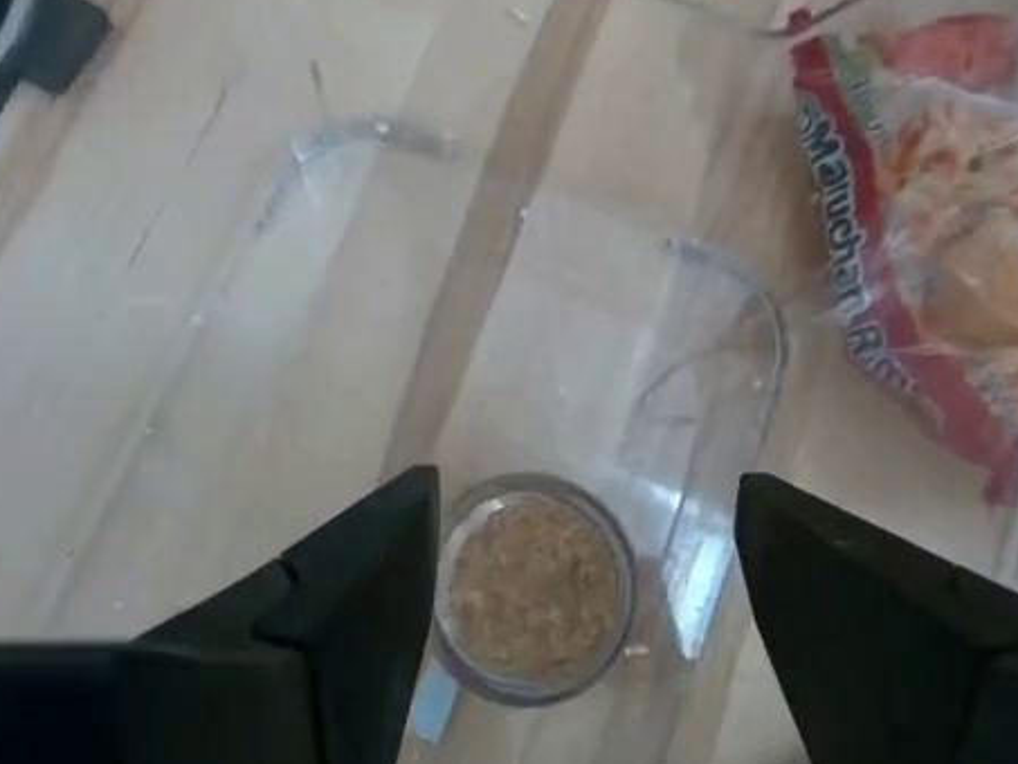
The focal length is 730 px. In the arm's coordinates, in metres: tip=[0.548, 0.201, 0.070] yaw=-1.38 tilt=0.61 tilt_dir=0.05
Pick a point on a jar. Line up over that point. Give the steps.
Jar: pixel (531, 587)
Where the gripper would land: (536, 524)
Error right in the picture ≈ -0.001 m
Error up in the picture ≈ -0.015 m
Picture right, in the arm's axes = (cos(yaw), sin(yaw)) = (cos(-1.38), sin(-1.38)) = (0.190, -0.982)
Picture up, in the arm's axes = (-sin(yaw), cos(yaw)) = (0.982, 0.190)
Move = error right × picture right + error up × picture up = -0.001 × (0.190, -0.982) + (-0.015) × (0.982, 0.190) = (-0.015, -0.002) m
Goal = tip + move = (0.548, 0.201) + (-0.015, -0.002) = (0.533, 0.199) m
Length of the move = √((-0.015)² + (-0.002)²) = 0.015 m
Lined up before moving (within 0.02 m)? 0.015 < 0.02, so yes
